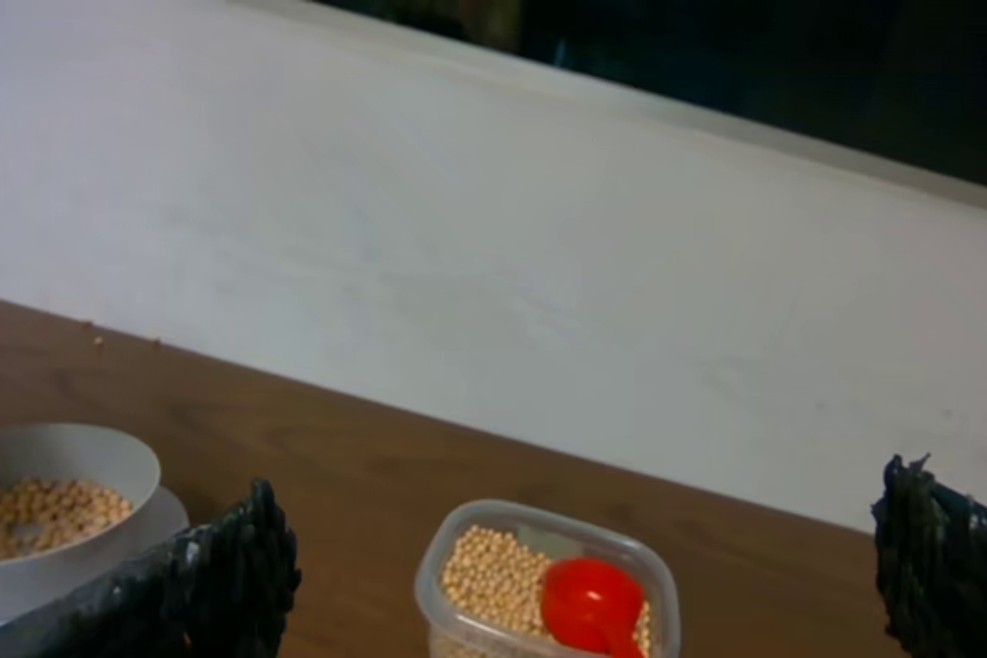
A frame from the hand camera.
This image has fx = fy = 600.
**Question:** Work out where to send the fingers, relative to themselves, to reach the red scoop. Report lengths in inches. Just the number. Count right and up and forward as positive.
**Answer:** 0.6, -9.6, 7.8

**Question:** How far do I shift left or right to line up with the bowl at (x=66, y=450), in inches? Just the number. Count right as positive.
**Answer:** -12.2

**Question:** distance camera the bowl at (x=66, y=450)
Report lengths in inches. Just the number.
**Answer:** 14.1

